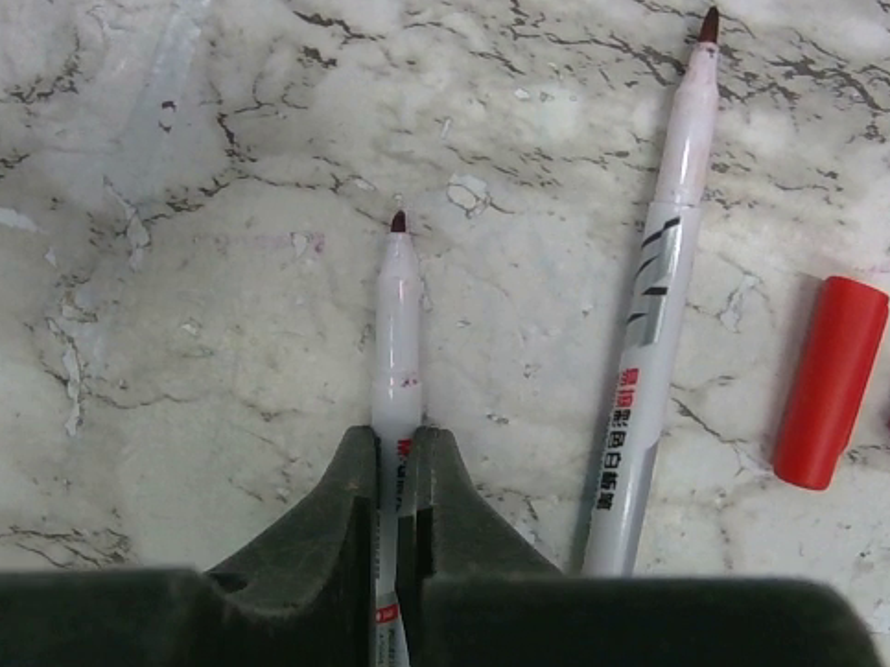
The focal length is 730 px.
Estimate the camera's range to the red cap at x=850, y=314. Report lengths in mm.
Around 136 mm.
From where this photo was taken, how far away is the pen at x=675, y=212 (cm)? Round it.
Around 13 cm.
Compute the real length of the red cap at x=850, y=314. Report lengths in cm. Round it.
Around 4 cm.
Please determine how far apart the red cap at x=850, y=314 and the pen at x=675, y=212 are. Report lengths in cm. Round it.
Around 4 cm.
